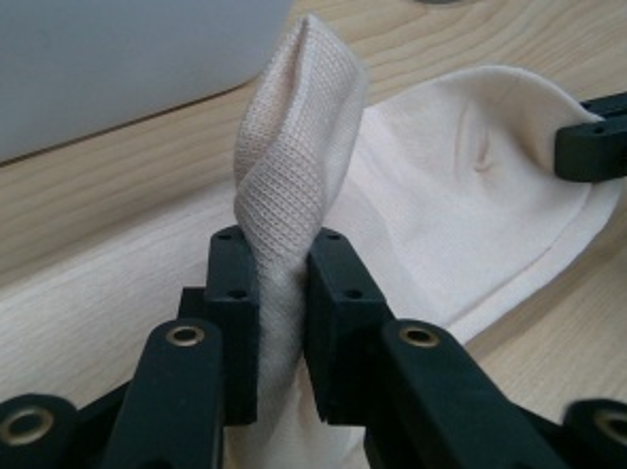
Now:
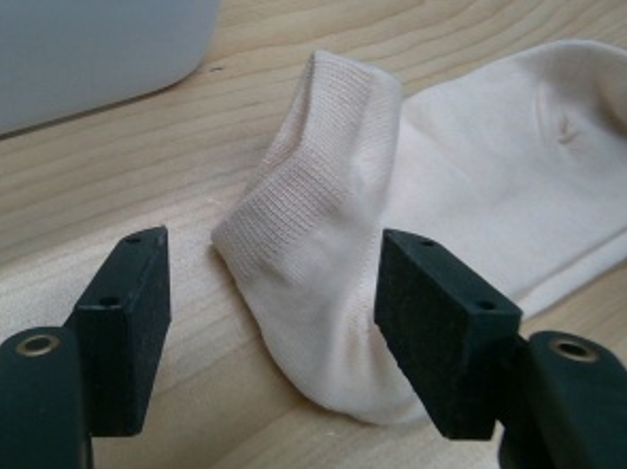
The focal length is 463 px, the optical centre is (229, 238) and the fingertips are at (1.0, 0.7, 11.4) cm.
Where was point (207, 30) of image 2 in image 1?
[275, 37]
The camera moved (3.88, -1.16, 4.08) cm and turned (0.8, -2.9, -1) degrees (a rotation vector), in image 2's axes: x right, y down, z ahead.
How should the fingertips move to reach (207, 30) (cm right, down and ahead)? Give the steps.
In image 1: (275, 37)
Lens distortion: small
With the camera's turn undone = (275, 37) rotated by (-0.8, 2.9, 1) degrees = (302, 44)
Shift in x = 302 - 207 = 95 px
Pixels from centre = 302 - 229 = 73 px
Depth = (focal length * move right - pixels from centre * move ahead) / shift = (463 * 3.88 - 73 * 4.08) / 95 = (1796.44 - 297.84) / 95 = 1498.6 / 95 = 15.8 cm
Right of the camera = (x - centre x) * depth / focal length = (207 - 229) * 15.8 / 463 = -0.8 cm
Down from the camera = (y - centre y) * depth / focal length = (30 - 238) * 15.8 / 463 = -7.1 cm
From the fingertips = (right, down, depth) - fingertips = (-0.8, -7.1, 15.8) - (1.0, 0.7, 11.4) = (-1.8, -7.8, 4.4) cm
Would closing now pinch that exact spot? no
